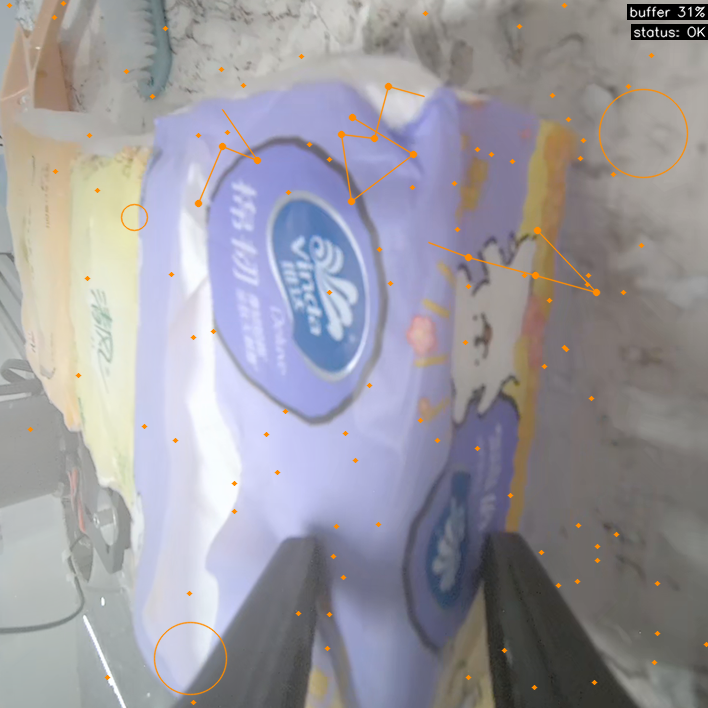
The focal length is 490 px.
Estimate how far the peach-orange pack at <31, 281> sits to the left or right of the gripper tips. 16.2cm to the left
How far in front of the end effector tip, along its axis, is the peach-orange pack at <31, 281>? 13.4cm
